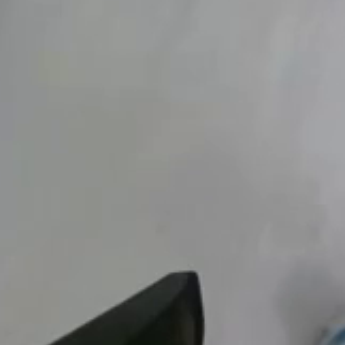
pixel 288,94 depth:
341 mm
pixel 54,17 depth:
346 mm
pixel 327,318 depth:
341 mm
